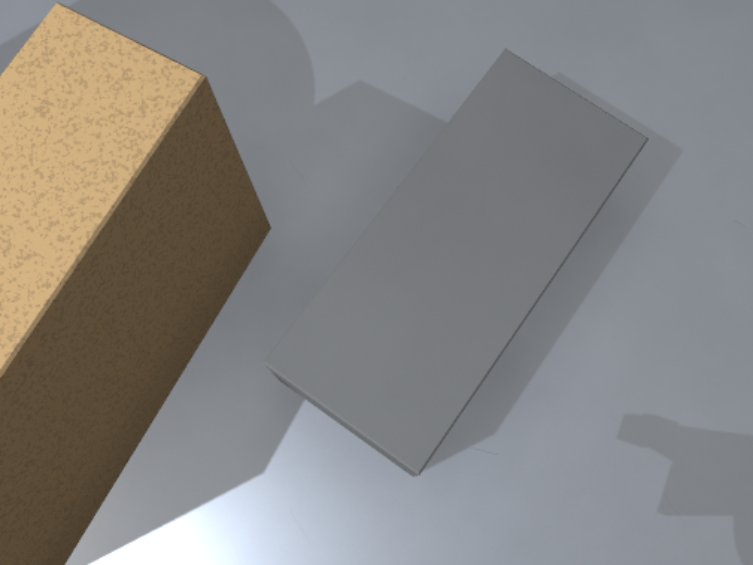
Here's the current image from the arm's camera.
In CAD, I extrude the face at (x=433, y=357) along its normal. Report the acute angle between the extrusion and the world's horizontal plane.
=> 90°
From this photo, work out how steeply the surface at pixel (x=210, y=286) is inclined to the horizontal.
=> 90°
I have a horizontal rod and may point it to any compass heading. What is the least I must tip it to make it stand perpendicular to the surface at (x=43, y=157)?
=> 90°
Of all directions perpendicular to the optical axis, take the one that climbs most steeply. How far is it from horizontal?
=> 17°
